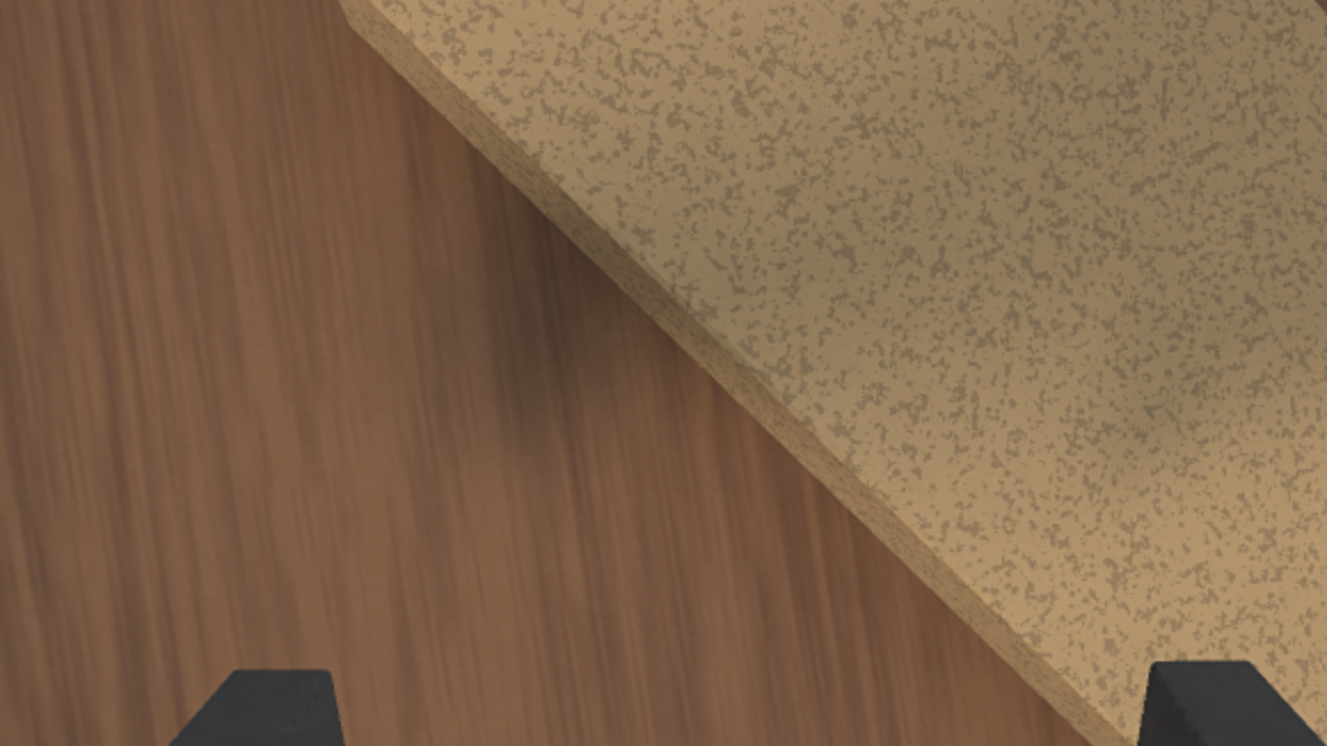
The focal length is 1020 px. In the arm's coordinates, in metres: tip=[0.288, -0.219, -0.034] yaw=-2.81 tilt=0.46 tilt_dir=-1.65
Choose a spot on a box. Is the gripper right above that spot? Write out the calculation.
Box: pixel (1000, 241)
Spot straight below the gripper: (664, 629)
Offset right in the picture ≈ 0.045 m
Offset up in the picture ≈ 0.056 m
Picture right, in the arm's axes = (cos(yaw), sin(yaw)) = (cos(-2.81), sin(-2.81)) = (-0.946, -0.326)
Picture up, in the arm's axes = (-sin(yaw), cos(yaw)) = (0.326, -0.946)
Move = offset right × picture right + offset up × picture up = 0.045 × (-0.946, -0.326) + 0.056 × (0.326, -0.946) = (-0.024, -0.068) m
Goal = tip + move = (0.288, -0.219) + (-0.024, -0.068) = (0.264, -0.287) m
Length of the move = √((-0.024)² + (-0.068)²) = 0.072 m
Lined up (within 0.02 m)? 0.072 ≥ 0.02, so no
